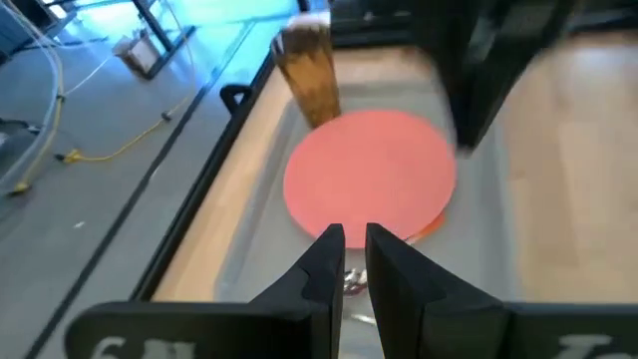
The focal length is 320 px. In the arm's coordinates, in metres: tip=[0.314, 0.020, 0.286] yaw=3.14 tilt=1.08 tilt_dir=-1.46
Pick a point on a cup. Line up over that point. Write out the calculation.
Cup: at (308, 70)
Going straight down, the gripper lands: below the picture
Error right in the picture ≈ -0.060 m
Error up in the picture ≈ 0.372 m
Picture right, in the arm's axes = (cos(yaw), sin(yaw)) = (cos(3.14), sin(3.14)) = (-1.000, 0.002)
Picture up, in the arm's axes = (-sin(yaw), cos(yaw)) = (-0.002, -1.000)
Move = error right × picture right + error up × picture up = -0.060 × (-1.000, 0.002) + 0.372 × (-0.002, -1.000) = (0.059, -0.372) m
Goal = tip + move = (0.314, 0.020) + (0.059, -0.372) = (0.373, -0.352) m
Length of the move = √(0.059² + (-0.372)²) = 0.377 m
Lined up to begin with (within 0.02 m)? 0.377 ≥ 0.02, so no
